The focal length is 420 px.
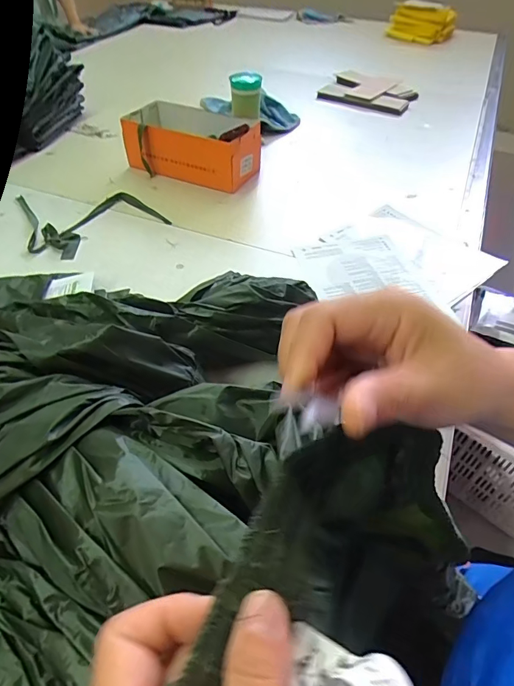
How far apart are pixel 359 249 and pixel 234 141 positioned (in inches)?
13.55

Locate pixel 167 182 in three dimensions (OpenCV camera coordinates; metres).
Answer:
(-0.206, -0.368, 0.973)

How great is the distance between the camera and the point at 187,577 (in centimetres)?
30.3

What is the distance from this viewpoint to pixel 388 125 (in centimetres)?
134.9

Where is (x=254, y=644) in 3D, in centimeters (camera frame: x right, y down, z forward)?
(-0.1, 9.8, 13.8)

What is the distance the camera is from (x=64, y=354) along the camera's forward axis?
1.379ft

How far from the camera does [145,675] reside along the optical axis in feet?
0.463

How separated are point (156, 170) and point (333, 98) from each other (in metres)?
0.732

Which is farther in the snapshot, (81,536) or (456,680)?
(81,536)

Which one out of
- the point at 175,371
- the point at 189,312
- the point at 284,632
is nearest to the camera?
the point at 284,632

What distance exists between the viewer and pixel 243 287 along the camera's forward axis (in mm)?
557

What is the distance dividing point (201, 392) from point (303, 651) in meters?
0.281

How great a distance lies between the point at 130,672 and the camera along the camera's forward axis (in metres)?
0.140

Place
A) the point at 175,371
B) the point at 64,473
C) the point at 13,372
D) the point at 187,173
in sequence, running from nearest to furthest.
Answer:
1. the point at 64,473
2. the point at 13,372
3. the point at 175,371
4. the point at 187,173

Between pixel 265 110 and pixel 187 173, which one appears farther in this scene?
pixel 265 110

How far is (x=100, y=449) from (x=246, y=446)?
124mm

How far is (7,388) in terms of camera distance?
401mm

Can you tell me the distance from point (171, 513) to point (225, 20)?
2144 millimetres

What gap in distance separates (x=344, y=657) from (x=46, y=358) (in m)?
0.369

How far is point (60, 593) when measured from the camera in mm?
337

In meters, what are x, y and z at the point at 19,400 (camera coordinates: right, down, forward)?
(-0.220, 0.053, 0.392)

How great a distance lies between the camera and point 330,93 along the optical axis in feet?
4.690

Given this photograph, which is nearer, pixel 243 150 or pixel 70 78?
pixel 243 150
